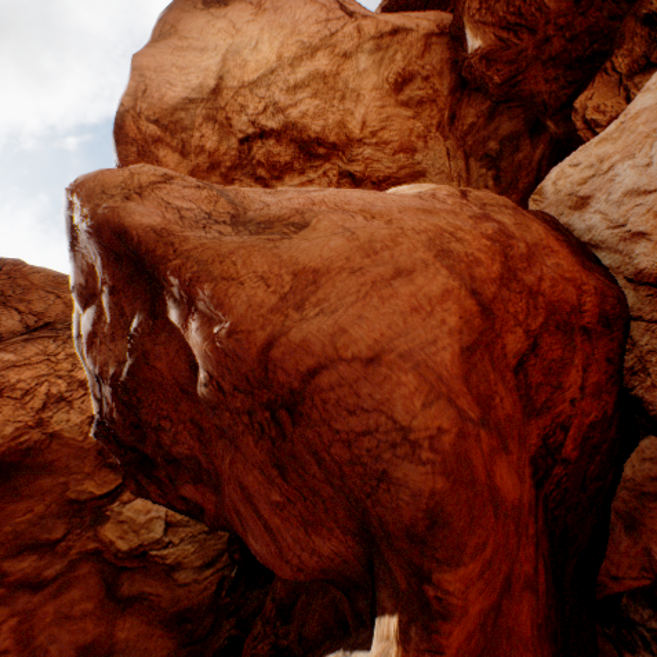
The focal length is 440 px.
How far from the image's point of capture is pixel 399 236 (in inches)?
212

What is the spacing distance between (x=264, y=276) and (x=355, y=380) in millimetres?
1647

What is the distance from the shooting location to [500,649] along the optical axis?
4609mm

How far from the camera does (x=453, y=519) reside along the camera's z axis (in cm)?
356

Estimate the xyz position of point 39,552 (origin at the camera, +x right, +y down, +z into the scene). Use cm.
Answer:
(-716, 549, 1136)

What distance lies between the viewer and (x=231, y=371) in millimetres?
4732

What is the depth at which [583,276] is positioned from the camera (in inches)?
293

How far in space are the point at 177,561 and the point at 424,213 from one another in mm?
11801

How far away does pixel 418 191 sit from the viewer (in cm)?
829

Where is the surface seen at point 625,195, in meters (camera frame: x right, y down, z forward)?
(5.67, -2.57, 8.29)

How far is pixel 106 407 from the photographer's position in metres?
7.13

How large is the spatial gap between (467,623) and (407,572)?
0.72 meters

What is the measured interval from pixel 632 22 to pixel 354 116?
9.78 m

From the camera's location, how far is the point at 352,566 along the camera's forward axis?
482 centimetres

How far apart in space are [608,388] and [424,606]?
5.90m

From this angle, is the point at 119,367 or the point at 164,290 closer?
the point at 164,290

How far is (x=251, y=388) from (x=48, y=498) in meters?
10.9

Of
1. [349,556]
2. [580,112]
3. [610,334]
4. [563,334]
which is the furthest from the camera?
[580,112]

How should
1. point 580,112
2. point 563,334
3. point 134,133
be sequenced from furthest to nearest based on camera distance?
point 134,133
point 580,112
point 563,334

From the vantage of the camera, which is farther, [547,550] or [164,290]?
[547,550]

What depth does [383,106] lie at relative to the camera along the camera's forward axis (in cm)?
1736

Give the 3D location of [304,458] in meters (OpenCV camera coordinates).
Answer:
(-0.24, 1.26, 4.46)
